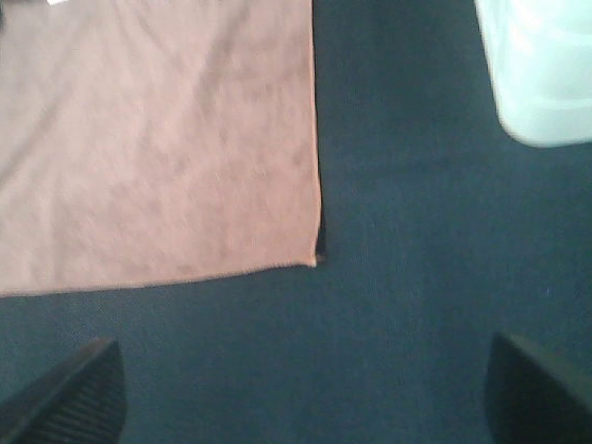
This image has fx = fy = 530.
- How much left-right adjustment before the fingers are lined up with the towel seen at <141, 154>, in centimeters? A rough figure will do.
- left by 13 cm
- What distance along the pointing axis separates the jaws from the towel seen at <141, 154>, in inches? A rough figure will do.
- roughly 14 in
